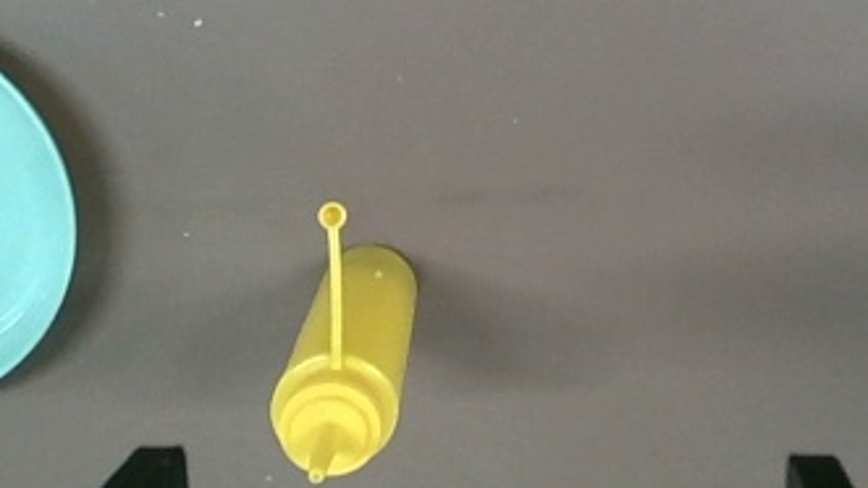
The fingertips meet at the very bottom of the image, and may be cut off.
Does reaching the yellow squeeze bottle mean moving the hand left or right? left
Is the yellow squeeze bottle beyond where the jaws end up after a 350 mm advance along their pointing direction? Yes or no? no
